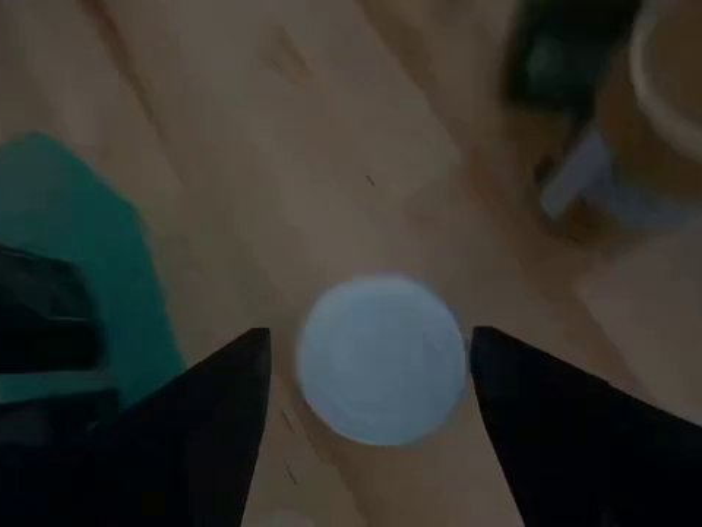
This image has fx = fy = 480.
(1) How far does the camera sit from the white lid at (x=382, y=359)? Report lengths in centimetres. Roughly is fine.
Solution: 12
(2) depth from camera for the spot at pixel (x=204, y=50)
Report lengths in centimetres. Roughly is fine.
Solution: 28
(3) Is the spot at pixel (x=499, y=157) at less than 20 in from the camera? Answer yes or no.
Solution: Yes.
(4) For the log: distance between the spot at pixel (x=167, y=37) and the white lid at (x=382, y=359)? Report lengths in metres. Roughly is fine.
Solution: 0.25
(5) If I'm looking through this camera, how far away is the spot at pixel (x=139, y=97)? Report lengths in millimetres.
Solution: 276
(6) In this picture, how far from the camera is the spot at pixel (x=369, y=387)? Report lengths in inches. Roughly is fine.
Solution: 5
